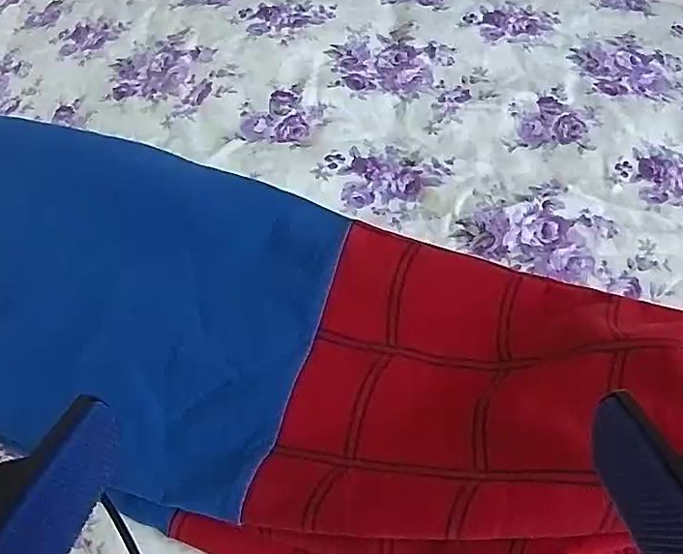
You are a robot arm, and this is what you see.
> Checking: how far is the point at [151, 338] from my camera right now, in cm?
26.1 cm from the camera.
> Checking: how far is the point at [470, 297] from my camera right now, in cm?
25.8 cm from the camera.
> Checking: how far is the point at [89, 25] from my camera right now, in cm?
41.5 cm from the camera.
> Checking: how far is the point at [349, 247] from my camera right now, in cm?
27.3 cm from the camera.
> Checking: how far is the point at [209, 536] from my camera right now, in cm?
21.4 cm from the camera.
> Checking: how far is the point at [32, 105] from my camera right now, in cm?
37.4 cm from the camera.
